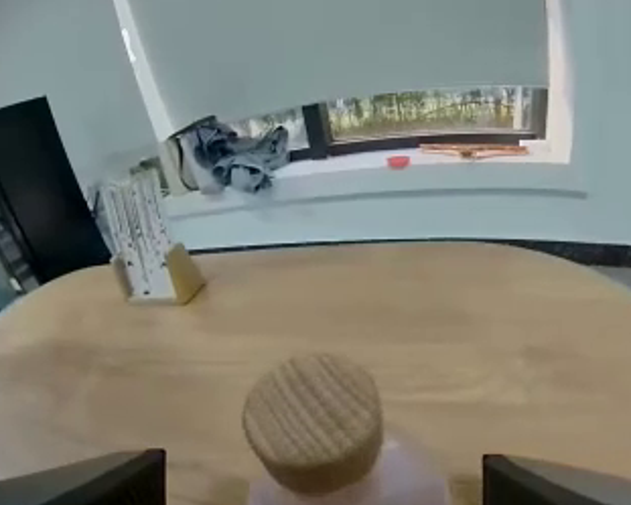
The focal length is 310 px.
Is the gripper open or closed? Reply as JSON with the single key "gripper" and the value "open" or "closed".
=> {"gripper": "open"}
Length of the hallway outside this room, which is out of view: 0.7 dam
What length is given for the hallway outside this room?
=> 0.7 dam
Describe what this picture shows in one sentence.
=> A gripper's view of a light wooden table with a round wood-topped object up close, a holder of patterned white sheets or cards farther back, and a window with a partly lowered blind behind.
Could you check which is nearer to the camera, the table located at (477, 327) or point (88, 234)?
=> The table located at (477, 327) is the nearer one.
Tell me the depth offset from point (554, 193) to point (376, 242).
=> Around 311 millimetres, I think.
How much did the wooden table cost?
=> I can't tell the table's price from a photo.
